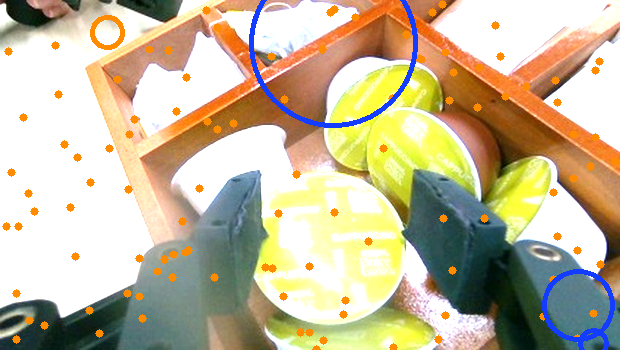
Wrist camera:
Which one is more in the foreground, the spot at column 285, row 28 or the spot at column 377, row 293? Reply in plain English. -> Between the spot at column 285, row 28 and the spot at column 377, row 293, the one closer to the camera is the spot at column 377, row 293.
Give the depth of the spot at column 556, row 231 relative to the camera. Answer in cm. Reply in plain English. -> The distance between the lens and the spot at column 556, row 231 is 8.9cm.
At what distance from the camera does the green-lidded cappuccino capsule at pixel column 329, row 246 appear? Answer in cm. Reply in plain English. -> The green-lidded cappuccino capsule at pixel column 329, row 246 has a depth from the camera of 8.6cm.
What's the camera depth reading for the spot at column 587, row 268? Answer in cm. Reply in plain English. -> The spot at column 587, row 268 is at a depth of 8.9cm.
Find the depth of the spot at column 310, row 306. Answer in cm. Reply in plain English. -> From the lens, the spot at column 310, row 306 is about 8.1cm away.
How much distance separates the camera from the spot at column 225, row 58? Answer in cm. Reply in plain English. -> The estimated depth of the spot at column 225, row 58 from the camera is 14.3cm.
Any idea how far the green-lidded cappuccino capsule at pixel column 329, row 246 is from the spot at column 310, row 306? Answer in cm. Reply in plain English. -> The vector from the green-lidded cappuccino capsule at pixel column 329, row 246 to the spot at column 310, row 306 has a length of 1.6cm.
